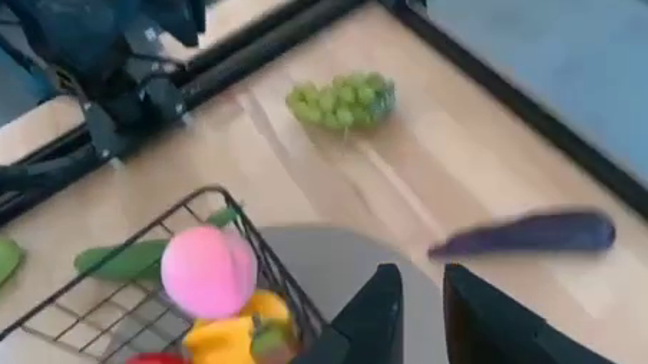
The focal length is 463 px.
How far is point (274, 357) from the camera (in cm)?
36.1
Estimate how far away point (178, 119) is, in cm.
62.0
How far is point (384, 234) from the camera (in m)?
0.476
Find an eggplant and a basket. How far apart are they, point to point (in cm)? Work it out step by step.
Eggplant: at (528, 232), depth ≈ 41.6 cm
Basket: at (106, 315), depth ≈ 49.2 cm
Offset in the image plane ≈ 43.7 cm
Depth offset = 49.2 − 41.6 = 7.6 cm
Total distance = √(offset in the image plane² + depth offset²) = √(43.7² + 7.6²) = 44.4 cm
